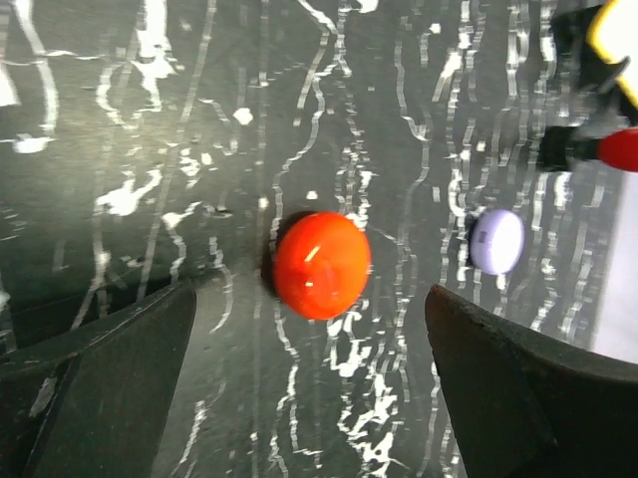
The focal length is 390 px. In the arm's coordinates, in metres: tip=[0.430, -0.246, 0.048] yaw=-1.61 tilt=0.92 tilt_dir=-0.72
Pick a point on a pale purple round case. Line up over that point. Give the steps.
Pale purple round case: at (496, 241)
Spot straight below the gripper: (279, 280)
Offset right in the picture ≈ 0.182 m
Offset up in the picture ≈ -0.007 m, ignoring height (the point only appears above the landing spot because of the viewpoint)
Picture right, in the arm's axes = (cos(yaw), sin(yaw)) = (cos(-1.61), sin(-1.61)) = (-0.039, -0.999)
Picture up, in the arm's axes = (-sin(yaw), cos(yaw)) = (0.999, -0.039)
Move = offset right × picture right + offset up × picture up = 0.182 × (-0.039, -0.999) + (-0.007) × (0.999, -0.039) = (-0.014, -0.182) m
Goal = tip + move = (0.430, -0.246) + (-0.014, -0.182) = (0.416, -0.428) m
Distance to move = √((-0.014)² + (-0.182)²) = 0.183 m
Lined up before the move (within 0.02 m)? 0.183 ≥ 0.02, so no
